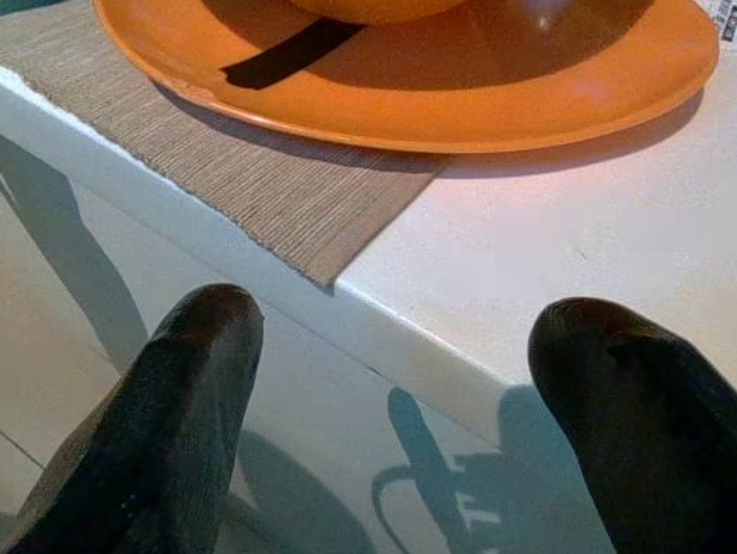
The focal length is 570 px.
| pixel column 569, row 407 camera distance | 0.095 m |
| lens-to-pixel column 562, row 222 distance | 0.175 m |
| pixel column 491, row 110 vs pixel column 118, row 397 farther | Pixel column 491, row 110 |
